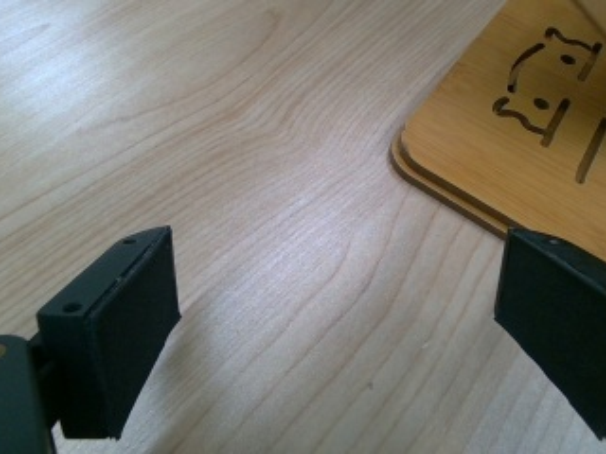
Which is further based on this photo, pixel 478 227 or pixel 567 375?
pixel 478 227

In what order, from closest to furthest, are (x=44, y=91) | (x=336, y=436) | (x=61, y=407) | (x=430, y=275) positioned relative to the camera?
(x=61, y=407) → (x=336, y=436) → (x=430, y=275) → (x=44, y=91)

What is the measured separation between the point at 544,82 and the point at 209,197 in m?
0.133

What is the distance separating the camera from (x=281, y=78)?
0.524 ft

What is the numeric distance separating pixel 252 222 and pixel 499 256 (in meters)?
0.078

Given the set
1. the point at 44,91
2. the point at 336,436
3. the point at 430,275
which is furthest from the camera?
the point at 44,91

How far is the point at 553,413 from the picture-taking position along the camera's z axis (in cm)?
10.9

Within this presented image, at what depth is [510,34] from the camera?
0.555 ft

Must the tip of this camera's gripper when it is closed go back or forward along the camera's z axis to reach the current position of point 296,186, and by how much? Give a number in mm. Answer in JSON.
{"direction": "forward", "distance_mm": 23}

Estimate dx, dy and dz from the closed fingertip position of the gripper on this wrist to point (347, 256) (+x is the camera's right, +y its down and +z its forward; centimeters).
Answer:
(0.4, 0.1, 1.2)

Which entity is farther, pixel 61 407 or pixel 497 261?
pixel 497 261

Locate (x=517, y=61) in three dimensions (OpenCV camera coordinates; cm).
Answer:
(8.5, -6.5, 16.1)

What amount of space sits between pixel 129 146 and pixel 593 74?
0.584ft

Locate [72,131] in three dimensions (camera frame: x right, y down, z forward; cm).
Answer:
(-8.0, -3.3, 14.2)

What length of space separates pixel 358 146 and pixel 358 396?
3.26 inches

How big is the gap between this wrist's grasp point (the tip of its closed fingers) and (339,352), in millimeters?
27

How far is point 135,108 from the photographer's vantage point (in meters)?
0.148

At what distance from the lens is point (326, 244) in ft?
0.418

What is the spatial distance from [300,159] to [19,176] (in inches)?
3.62

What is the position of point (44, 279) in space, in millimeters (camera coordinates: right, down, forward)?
(-75, 15, 117)

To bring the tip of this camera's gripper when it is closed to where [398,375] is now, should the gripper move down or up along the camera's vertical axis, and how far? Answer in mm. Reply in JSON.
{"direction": "down", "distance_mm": 33}

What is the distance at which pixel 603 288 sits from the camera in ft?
0.219

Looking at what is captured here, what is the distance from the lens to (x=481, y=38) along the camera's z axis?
16.7 cm

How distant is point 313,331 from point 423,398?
3.4 cm

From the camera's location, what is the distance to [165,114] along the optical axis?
5.82 inches

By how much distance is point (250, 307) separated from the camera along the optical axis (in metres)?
0.117

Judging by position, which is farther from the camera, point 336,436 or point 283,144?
point 283,144
